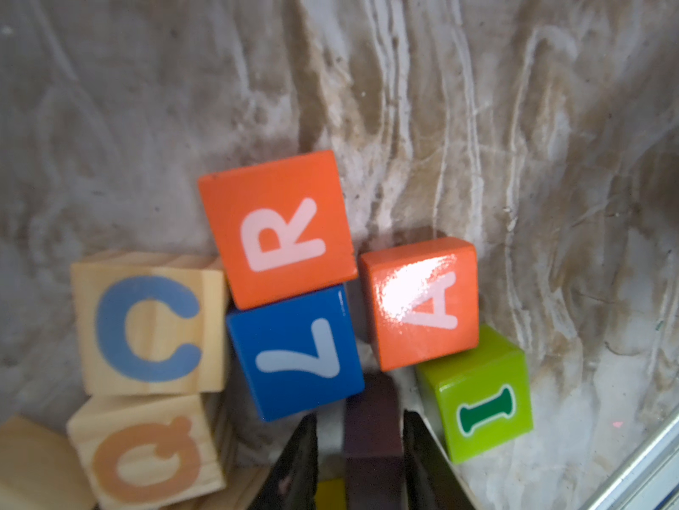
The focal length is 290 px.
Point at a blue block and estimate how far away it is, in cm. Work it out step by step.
Pixel: (294, 337)
Edges: (242, 368), (354, 340)
Span in pixels = sqrt((354 - 242)^2 + (368 - 340)^2) = 115 px
True span: about 2.9 cm
Distance from the camera = focal length * true span / span in pixels = 290 * 2.9 / 115 = 7.3 cm
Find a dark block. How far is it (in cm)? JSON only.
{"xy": [373, 475], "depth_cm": 7.4}
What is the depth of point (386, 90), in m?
0.077
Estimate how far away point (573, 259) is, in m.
0.102
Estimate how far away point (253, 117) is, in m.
0.072
